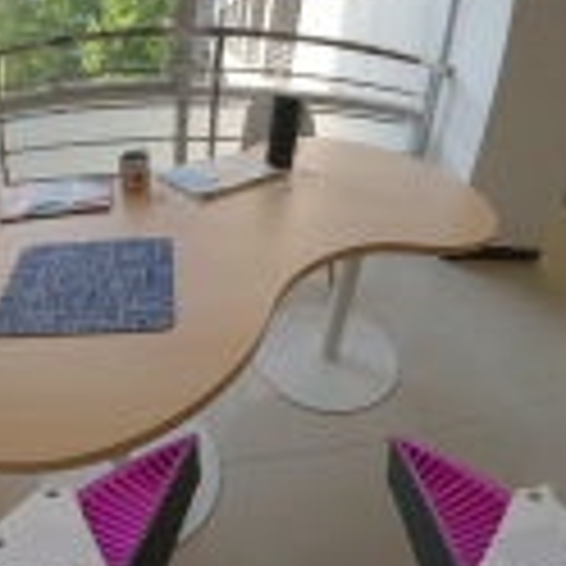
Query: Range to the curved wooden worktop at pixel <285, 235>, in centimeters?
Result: 79.9 centimeters
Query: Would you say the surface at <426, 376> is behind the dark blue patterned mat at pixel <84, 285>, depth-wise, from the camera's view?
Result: Yes
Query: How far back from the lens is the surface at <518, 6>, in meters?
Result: 1.479 meters
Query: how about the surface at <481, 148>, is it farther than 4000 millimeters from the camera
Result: No
